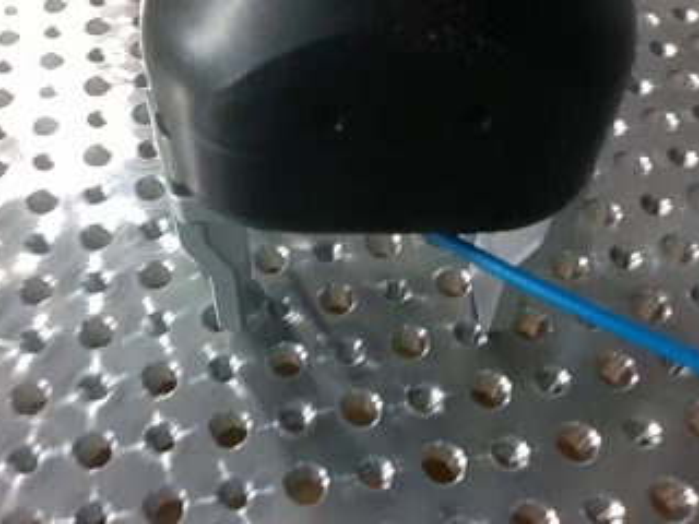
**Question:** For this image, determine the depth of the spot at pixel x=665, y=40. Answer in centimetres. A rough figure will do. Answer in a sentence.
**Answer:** From the lens, the spot at pixel x=665, y=40 is about 21 centimetres away.

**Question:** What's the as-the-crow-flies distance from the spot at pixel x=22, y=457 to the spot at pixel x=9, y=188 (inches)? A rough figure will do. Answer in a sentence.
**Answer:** The distance from the spot at pixel x=22, y=457 to the spot at pixel x=9, y=188 is 3 inches.

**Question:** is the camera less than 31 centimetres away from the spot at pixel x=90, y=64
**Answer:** Yes.

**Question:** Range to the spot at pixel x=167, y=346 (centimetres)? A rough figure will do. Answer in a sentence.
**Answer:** In this image, the depth of the spot at pixel x=167, y=346 is roughly 15 centimetres.

